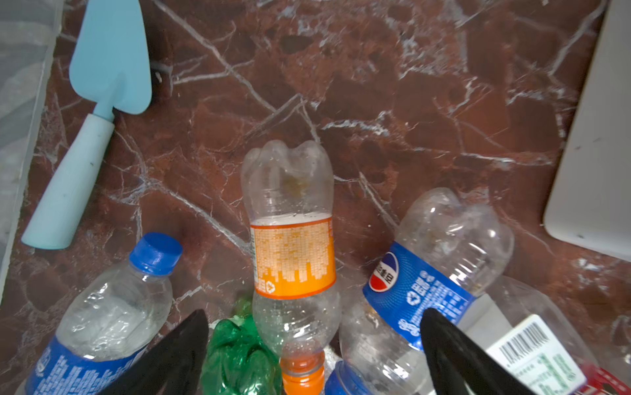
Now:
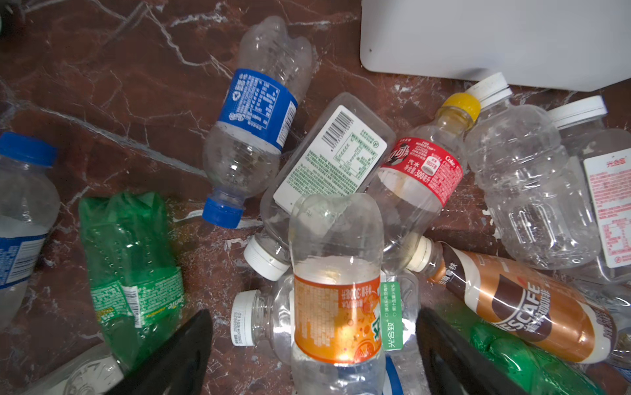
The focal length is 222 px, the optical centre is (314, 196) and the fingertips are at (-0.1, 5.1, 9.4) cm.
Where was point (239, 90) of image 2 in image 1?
[418, 293]
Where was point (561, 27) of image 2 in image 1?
out of view
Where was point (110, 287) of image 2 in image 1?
out of view
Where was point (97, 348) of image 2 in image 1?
out of view
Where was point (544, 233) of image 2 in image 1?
out of view
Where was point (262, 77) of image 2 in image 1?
[454, 288]
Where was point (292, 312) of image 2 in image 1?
out of view
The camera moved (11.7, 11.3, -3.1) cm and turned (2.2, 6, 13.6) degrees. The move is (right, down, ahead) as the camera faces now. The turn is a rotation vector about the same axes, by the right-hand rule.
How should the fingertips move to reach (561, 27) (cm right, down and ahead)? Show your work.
Match in image 1: out of view, so can't triangulate
Depth: about 15.8 cm
Right of the camera: about 17.7 cm
Down from the camera: about -11.3 cm
Offset = (right, down, depth) - fingertips = (17.7, -11.3, 15.8) - (-0.1, 5.1, 9.4) = (17.8, -16.4, 6.4) cm
Between the fingers? no
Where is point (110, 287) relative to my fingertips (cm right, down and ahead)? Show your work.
Match in image 1: out of view, so can't triangulate
Depth: about 17.3 cm
Right of the camera: about -16.0 cm
Down from the camera: about 6.7 cm
Offset = (right, down, depth) - fingertips = (-16.0, 6.7, 17.3) - (-0.1, 5.1, 9.4) = (-15.9, 1.6, 7.9) cm
Between the fingers? no
